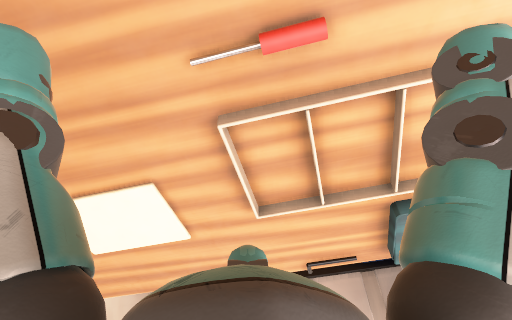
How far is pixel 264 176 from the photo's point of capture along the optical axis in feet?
1.427

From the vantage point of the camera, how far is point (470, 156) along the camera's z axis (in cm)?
6.7

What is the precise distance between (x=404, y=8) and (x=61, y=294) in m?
0.328

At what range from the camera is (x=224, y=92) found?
1.122 feet

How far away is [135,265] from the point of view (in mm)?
594

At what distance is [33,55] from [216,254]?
0.526 metres

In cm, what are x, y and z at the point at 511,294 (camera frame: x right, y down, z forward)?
(4.1, 2.2, 5.1)

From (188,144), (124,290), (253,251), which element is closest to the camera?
(253,251)

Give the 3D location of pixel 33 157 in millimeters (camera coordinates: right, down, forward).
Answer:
(-46, -1, 66)

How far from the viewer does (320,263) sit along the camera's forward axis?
594 mm

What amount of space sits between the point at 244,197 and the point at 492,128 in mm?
407

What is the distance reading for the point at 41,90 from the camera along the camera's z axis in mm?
85

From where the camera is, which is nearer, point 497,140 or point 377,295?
point 497,140

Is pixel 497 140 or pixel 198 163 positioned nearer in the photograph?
pixel 497 140

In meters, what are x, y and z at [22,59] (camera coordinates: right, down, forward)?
(-0.061, -0.026, 0.083)

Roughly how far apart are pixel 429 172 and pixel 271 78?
0.276m

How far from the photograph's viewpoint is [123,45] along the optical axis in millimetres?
304

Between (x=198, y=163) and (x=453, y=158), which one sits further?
(x=198, y=163)

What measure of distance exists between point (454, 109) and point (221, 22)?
0.839ft

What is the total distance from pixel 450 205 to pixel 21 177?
83mm

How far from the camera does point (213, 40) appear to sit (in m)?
0.302

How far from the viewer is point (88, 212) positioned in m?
0.467

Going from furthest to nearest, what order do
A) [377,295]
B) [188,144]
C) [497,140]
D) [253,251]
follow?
[377,295] → [188,144] → [253,251] → [497,140]
